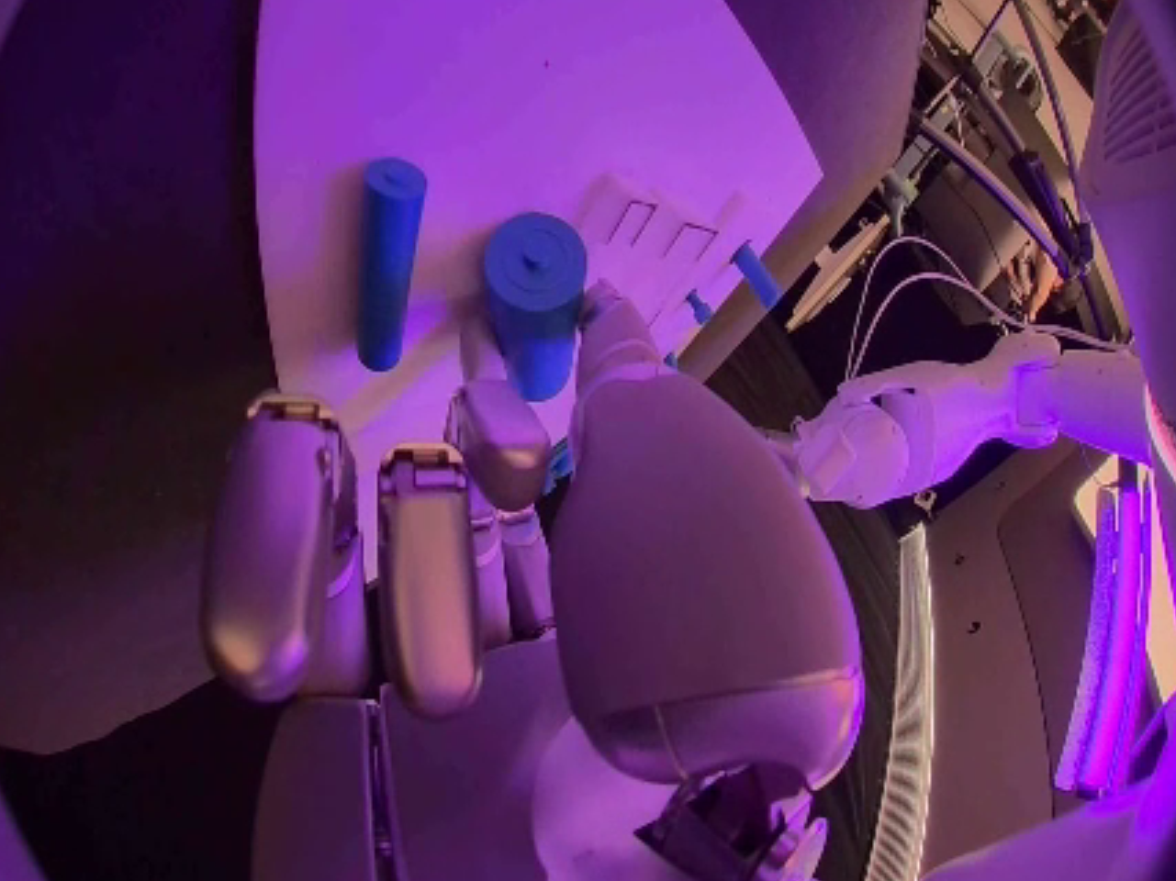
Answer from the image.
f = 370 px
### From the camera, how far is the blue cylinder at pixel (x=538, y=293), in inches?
Looks like 4.2 in.

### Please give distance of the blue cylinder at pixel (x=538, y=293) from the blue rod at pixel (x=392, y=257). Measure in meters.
The distance is about 0.044 m.

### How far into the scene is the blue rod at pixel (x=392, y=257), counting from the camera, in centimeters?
The blue rod at pixel (x=392, y=257) sits about 7.6 cm away.

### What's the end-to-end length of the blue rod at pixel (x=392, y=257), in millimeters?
I'd say 48 mm.

